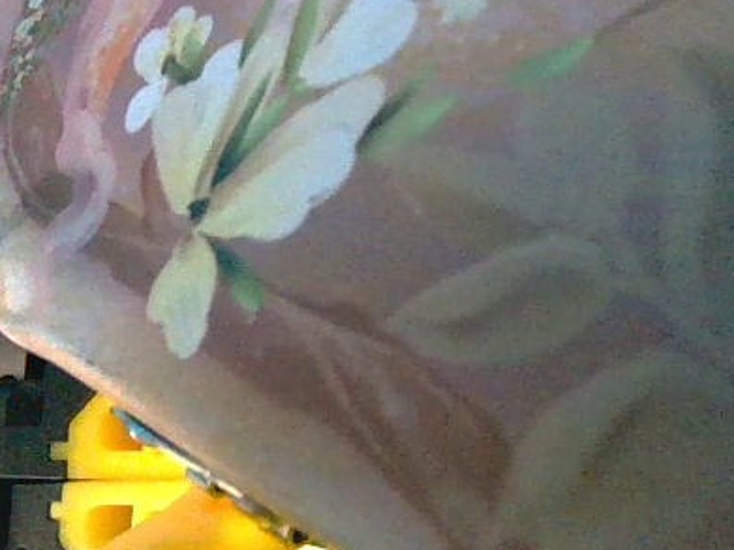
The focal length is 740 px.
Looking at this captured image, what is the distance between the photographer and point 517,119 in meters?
0.07

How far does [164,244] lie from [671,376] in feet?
0.19

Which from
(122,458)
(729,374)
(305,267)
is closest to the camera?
(729,374)

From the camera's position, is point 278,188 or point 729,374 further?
point 278,188

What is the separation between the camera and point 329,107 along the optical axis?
3.06 inches

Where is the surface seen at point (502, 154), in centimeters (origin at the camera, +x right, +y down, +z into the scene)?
(1.2, -1.1, 6.5)

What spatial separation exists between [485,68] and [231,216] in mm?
32

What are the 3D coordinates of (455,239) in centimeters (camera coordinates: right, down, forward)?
(0.8, -0.3, 6.6)

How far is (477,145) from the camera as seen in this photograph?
0.219 ft

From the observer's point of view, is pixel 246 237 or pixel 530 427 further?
pixel 246 237

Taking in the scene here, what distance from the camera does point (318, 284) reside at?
0.07 metres

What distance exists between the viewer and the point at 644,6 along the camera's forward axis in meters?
0.06

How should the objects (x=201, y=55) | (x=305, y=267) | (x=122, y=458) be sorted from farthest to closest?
1. (x=122, y=458)
2. (x=201, y=55)
3. (x=305, y=267)

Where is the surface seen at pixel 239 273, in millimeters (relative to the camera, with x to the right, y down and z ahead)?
(-14, 0, 79)

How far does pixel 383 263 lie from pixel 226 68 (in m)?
0.04

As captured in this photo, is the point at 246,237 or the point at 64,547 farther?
the point at 64,547

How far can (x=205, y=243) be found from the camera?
0.08 m

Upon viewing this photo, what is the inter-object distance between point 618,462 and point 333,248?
32mm

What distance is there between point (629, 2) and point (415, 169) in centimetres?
2.4

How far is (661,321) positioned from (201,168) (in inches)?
2.17

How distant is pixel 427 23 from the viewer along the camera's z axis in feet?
0.24

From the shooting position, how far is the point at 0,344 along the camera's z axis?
177 millimetres

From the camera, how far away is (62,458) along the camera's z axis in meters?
0.15
